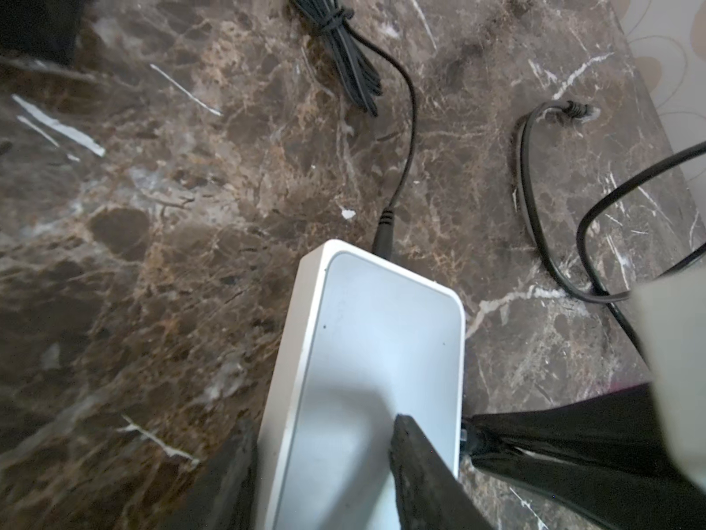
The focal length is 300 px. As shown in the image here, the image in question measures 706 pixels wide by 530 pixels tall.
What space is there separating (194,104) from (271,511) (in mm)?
126

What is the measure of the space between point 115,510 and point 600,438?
15.1 cm

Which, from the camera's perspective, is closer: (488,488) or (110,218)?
(110,218)

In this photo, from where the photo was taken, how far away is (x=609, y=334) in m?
0.243

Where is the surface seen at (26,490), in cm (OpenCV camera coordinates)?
(-8.1, 5.3, 6.6)

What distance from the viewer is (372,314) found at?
10.1 centimetres

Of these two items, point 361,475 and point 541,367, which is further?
point 541,367

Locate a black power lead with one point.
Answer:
[383, 230]

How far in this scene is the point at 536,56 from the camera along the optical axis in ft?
0.909

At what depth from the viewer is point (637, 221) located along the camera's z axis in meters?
0.321

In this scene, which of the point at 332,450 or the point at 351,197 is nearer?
the point at 332,450

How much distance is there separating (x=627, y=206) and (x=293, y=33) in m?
0.346

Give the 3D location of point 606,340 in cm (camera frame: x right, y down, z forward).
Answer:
(18.6, 5.2, 24.0)

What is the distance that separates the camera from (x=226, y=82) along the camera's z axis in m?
0.116

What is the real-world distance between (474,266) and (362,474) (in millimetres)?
122

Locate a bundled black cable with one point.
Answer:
[344, 60]

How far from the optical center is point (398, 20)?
0.603ft

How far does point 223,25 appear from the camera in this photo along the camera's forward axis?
120 mm

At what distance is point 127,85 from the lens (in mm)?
95
